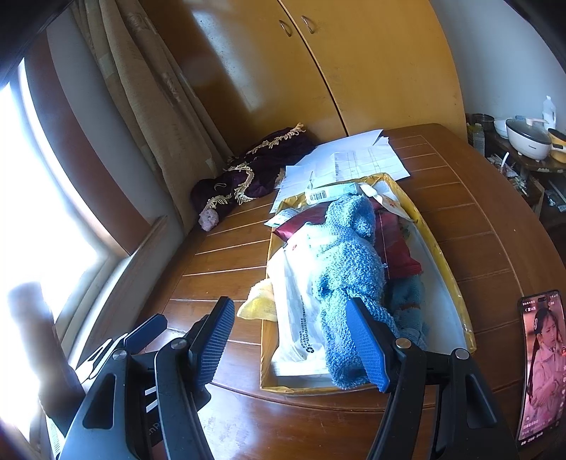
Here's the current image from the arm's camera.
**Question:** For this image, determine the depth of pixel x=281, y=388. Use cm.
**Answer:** 15.0

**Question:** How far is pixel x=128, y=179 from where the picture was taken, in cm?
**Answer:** 44.3

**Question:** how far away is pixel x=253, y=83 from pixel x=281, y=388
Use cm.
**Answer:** 74.4

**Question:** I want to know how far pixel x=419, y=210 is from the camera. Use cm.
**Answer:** 28.1

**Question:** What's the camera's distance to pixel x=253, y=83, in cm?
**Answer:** 54.5

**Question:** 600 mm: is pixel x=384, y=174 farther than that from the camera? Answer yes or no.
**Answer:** no

